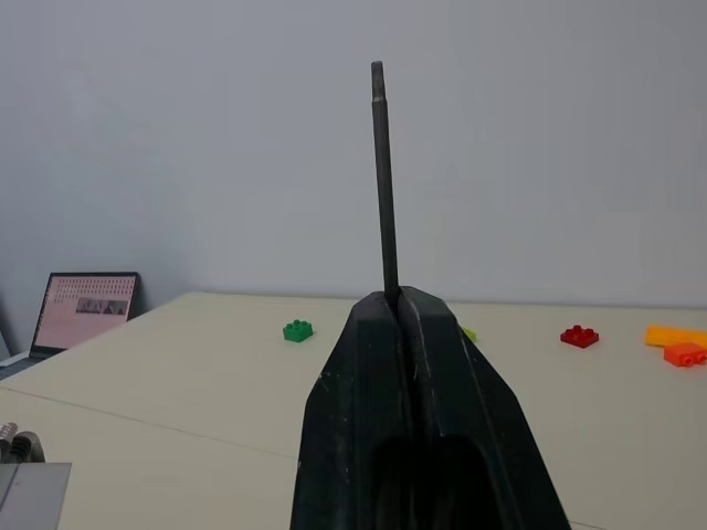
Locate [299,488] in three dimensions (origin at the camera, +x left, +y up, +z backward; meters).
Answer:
(0.005, -0.028, -0.056)

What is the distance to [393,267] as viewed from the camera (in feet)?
0.333

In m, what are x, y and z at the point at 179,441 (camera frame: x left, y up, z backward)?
(0.169, -0.178, -0.471)

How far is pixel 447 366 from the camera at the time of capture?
0.067m

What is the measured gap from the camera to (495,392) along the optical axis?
0.212ft

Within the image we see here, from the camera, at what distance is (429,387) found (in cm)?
6.4

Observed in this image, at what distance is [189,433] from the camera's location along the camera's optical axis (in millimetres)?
483

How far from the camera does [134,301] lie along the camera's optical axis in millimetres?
1046

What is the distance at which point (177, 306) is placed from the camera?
87.9cm

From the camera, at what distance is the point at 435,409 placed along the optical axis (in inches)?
2.39

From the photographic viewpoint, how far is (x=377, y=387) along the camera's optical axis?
0.207 ft

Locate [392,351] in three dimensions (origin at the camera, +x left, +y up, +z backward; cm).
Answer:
(-0.9, -1.2, -6.9)
